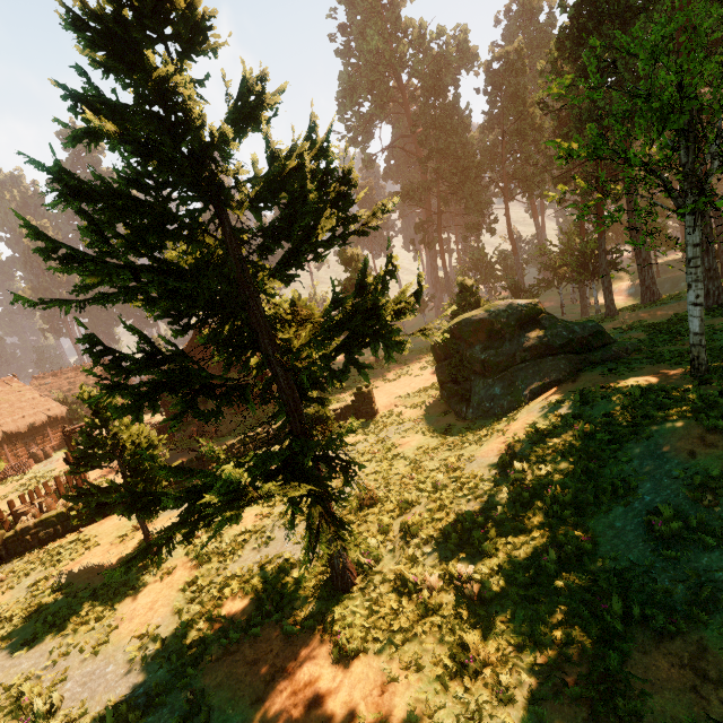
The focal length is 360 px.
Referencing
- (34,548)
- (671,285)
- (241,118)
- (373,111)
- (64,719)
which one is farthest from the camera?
(373,111)

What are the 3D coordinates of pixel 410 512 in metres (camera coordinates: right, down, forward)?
(1.56, 4.79, 11.48)

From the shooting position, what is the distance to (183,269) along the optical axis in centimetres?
752

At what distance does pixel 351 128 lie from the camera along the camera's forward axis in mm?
47969

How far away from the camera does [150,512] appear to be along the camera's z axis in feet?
24.3

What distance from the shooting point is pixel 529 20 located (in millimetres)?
50812

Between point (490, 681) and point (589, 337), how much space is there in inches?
550

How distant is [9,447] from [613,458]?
4256 cm

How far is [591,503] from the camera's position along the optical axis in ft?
28.8

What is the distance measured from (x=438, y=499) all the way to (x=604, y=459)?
4787 mm

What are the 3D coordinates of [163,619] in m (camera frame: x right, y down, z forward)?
(-5.40, 7.03, 9.84)

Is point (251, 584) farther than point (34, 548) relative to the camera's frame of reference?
No

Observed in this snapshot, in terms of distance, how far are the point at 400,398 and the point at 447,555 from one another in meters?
15.7

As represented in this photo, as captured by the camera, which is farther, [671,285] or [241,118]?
[671,285]

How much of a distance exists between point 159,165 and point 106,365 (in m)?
3.48

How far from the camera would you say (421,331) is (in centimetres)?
767

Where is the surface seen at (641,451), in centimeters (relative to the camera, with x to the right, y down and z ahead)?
(729, 234, 942)

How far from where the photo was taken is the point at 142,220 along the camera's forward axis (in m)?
6.96

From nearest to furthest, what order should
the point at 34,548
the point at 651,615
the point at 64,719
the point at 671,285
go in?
the point at 651,615 → the point at 64,719 → the point at 34,548 → the point at 671,285

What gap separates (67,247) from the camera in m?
5.52

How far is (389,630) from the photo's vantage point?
313 inches

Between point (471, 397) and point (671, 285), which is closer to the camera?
point (471, 397)

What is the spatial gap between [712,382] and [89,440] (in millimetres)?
19658
